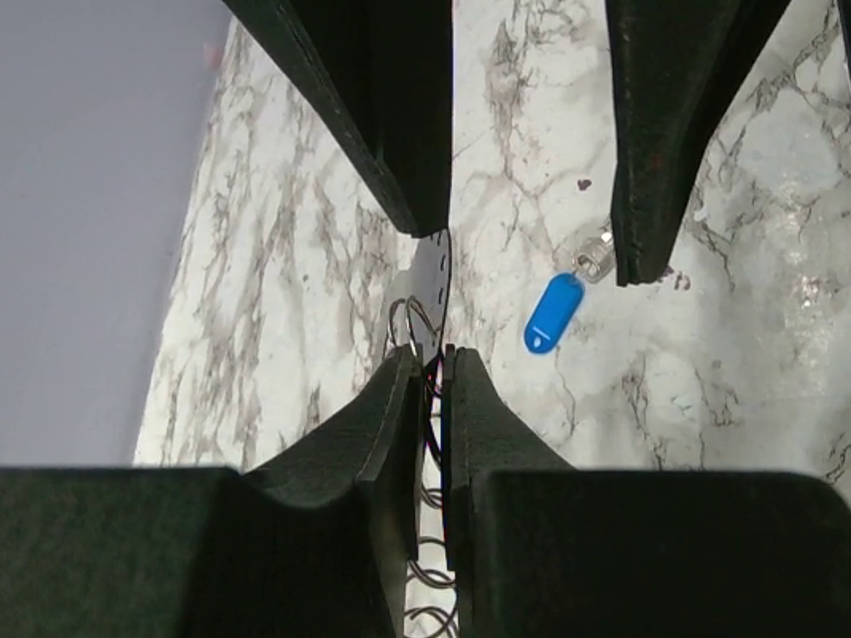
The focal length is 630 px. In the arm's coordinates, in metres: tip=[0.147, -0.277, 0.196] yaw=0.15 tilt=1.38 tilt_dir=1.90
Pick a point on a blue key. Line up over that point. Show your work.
Blue key: at (563, 293)
Where the gripper would land: (730, 456)
Error right in the image: about -0.073 m
Error up in the image: about 0.096 m
Image right, in the arm's axes = (cos(yaw), sin(yaw)) = (cos(0.15), sin(0.15)) = (0.989, 0.149)
Image up, in the arm's axes = (-sin(yaw), cos(yaw)) = (-0.149, 0.989)
Move = error right * image right + error up * image up = -0.073 * (0.989, 0.149) + 0.096 * (-0.149, 0.989) = (-0.087, 0.084) m
New position = tip + move = (0.147, -0.277) + (-0.087, 0.084) = (0.060, -0.193) m
Length of the move = sqrt((-0.087)^2 + 0.084^2) = 0.121 m
Lined up already (within 0.02 m)? 0.121 >= 0.02, so no
